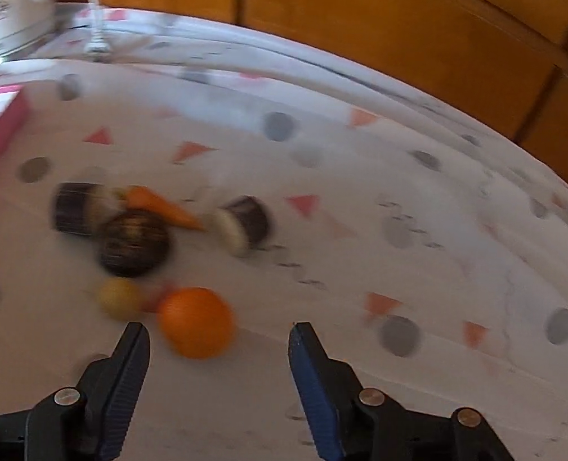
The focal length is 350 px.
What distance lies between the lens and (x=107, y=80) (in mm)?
291

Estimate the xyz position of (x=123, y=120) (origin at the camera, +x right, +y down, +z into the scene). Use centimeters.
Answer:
(-14.5, -10.4, 28.3)

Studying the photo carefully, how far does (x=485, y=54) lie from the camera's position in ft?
1.021

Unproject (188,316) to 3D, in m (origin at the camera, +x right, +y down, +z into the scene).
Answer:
(-0.047, 0.043, 0.164)

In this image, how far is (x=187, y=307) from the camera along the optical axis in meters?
0.166

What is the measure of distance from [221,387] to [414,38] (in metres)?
0.392

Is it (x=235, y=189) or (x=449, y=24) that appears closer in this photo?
(x=235, y=189)

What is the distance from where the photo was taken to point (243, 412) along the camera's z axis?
0.169 m

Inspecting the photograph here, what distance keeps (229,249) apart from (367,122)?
172 millimetres

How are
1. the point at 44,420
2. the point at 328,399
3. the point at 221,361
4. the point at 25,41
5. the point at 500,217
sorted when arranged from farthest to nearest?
the point at 25,41, the point at 500,217, the point at 221,361, the point at 328,399, the point at 44,420

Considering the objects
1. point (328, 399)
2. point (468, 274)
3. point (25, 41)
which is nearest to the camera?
point (328, 399)

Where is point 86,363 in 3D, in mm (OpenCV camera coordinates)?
(-108, 76, 161)

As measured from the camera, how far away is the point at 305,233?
0.252 metres

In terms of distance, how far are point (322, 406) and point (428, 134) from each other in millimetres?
340

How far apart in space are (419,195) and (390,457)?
26.5cm

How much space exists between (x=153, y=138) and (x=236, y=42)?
7.48 inches

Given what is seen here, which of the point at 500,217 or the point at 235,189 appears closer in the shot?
the point at 235,189

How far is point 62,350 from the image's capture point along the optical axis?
160 millimetres

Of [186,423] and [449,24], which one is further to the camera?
[449,24]

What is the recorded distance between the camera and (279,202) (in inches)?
10.38

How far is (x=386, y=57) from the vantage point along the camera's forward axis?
0.364m

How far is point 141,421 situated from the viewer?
0.499 ft

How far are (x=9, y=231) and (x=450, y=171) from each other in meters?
0.375
